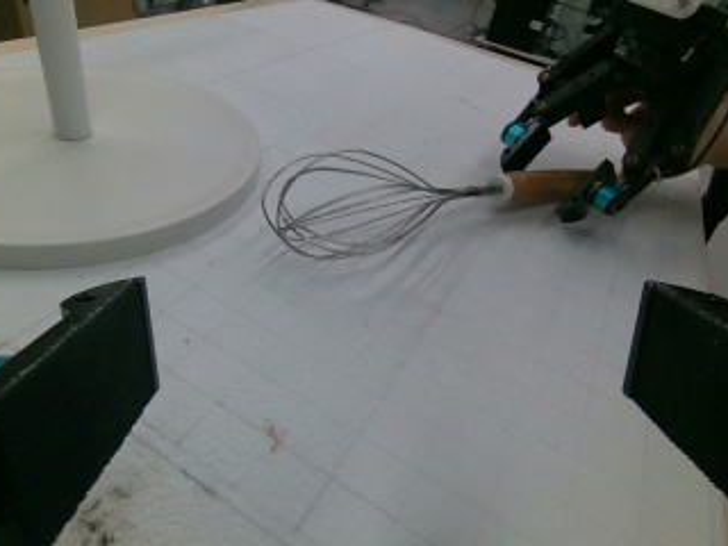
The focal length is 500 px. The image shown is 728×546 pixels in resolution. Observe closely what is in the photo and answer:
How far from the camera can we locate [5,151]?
24.5cm

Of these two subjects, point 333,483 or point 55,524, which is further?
point 333,483

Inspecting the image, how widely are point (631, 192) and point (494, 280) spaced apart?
0.107 meters

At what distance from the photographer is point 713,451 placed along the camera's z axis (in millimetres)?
74

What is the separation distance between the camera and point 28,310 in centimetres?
18.4

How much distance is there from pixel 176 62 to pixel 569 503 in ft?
1.377

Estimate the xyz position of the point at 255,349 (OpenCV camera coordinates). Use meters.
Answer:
(-0.043, 0.030, 0.194)

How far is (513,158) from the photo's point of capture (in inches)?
12.85

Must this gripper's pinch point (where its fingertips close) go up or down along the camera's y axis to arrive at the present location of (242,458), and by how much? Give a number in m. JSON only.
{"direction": "down", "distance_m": 0.053}

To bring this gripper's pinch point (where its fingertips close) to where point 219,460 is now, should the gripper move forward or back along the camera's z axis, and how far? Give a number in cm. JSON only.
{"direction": "forward", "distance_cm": 4.2}

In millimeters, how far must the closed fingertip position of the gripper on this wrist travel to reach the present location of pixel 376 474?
78

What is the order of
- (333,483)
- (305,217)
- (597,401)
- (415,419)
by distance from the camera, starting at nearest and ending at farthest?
(333,483) → (415,419) → (597,401) → (305,217)

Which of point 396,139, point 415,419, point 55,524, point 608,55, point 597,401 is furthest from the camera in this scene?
point 396,139

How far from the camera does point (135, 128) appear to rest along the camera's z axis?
11.41 inches

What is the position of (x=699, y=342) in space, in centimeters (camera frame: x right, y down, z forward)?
(5.1, 1.1, 7.7)

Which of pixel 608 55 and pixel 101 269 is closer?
pixel 101 269

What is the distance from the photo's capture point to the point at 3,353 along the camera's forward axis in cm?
16.8

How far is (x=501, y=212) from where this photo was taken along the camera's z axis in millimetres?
319

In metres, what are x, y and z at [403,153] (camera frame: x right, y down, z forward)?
(0.028, -0.086, 0.358)

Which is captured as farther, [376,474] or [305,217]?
[305,217]

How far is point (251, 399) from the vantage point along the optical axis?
0.176 metres

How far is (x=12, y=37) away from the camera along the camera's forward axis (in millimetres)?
1437

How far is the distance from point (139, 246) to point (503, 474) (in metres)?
0.178

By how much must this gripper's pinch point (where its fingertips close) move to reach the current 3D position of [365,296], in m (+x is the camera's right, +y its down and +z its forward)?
(-0.004, 0.004, 0.117)

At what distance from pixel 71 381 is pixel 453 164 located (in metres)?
0.323

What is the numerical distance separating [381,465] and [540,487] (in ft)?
0.185

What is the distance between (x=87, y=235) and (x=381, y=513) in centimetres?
16.4
